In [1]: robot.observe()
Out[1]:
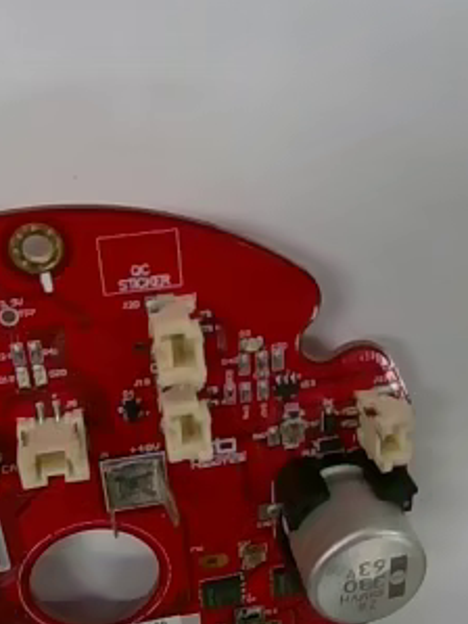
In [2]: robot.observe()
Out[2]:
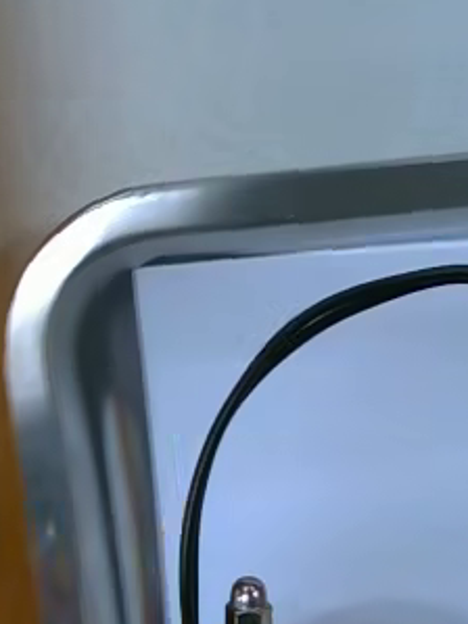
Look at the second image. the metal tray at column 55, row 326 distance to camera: 18.7 cm
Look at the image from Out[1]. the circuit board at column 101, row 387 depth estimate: 10.2 cm
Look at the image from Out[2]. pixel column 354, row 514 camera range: 21.9 cm
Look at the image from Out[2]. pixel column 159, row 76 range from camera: 21.1 cm
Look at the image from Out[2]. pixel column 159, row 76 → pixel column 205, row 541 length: 12.2 cm
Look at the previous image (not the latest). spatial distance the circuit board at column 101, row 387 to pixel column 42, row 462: 1.2 cm
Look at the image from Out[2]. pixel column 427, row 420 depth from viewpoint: 21.7 cm
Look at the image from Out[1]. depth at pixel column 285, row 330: 10.1 cm
